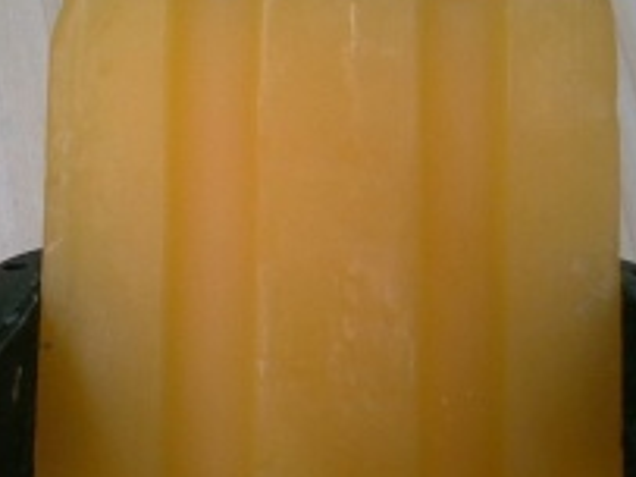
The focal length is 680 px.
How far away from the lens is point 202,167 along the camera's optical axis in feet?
0.254

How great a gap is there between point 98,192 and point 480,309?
46mm

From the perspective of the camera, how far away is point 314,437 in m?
0.076

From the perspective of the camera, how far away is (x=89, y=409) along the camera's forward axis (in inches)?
2.97

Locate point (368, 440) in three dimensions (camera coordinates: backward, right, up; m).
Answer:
(-0.077, 0.005, -0.022)

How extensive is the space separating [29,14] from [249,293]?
0.552 feet

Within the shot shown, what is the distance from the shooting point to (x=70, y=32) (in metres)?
0.077

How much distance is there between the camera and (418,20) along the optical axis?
0.267 feet

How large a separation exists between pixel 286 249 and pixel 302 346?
11 millimetres

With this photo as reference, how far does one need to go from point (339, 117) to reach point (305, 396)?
0.032m

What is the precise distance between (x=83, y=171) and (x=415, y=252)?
39 millimetres

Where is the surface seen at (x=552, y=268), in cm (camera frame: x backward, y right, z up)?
(-8.1, 2.7, -0.3)

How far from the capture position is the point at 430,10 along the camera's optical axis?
0.082 metres

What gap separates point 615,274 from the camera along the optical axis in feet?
0.272

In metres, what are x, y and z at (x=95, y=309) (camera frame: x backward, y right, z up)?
(-0.076, -0.025, -0.008)

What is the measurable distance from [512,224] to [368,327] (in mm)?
20

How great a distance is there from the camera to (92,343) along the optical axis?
0.248 feet

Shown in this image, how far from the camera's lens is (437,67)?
8.2 centimetres
